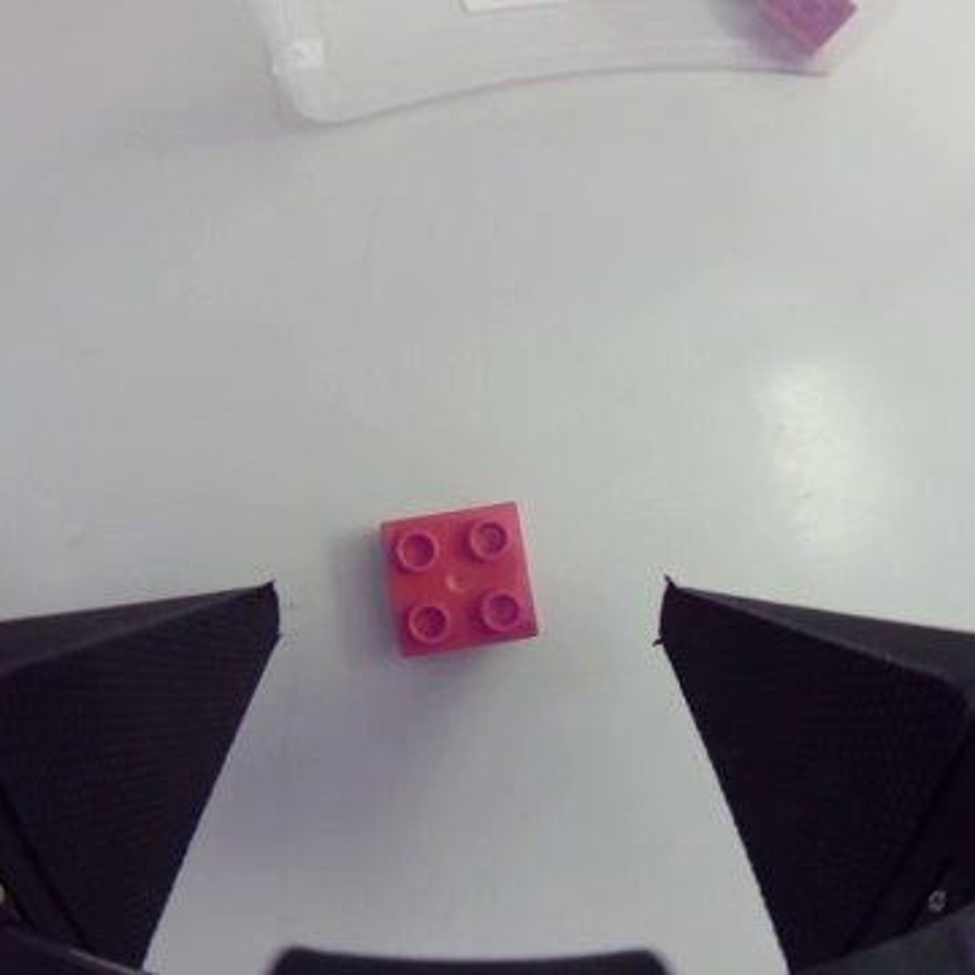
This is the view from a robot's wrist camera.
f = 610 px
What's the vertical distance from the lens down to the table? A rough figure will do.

about 16 centimetres

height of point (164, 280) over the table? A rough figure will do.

about 0 centimetres

